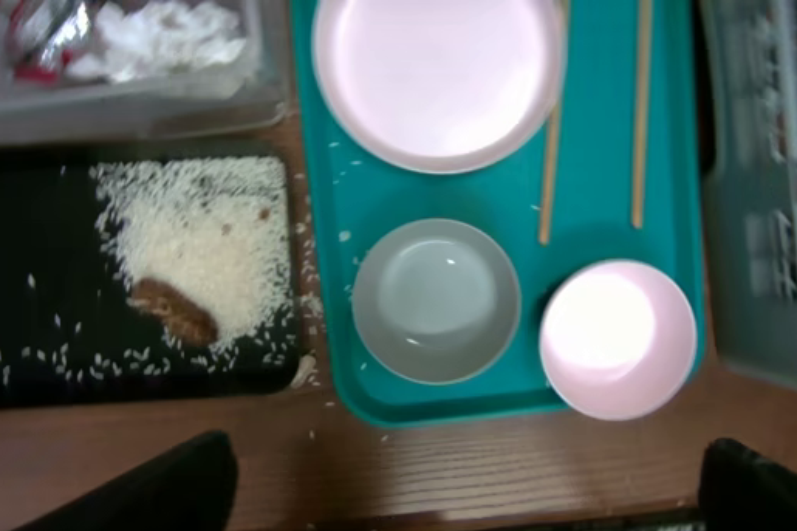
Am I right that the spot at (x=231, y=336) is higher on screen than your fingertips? Yes.
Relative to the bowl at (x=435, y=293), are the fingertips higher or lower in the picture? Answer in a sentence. The fingertips are lower in the picture.
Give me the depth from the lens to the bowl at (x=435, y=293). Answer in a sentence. The bowl at (x=435, y=293) sits about 40.4cm away.
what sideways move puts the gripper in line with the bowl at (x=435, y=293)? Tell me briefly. Looks like 2.8cm to the left.
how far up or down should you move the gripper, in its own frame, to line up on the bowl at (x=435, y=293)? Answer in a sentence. Move 11.5cm down.
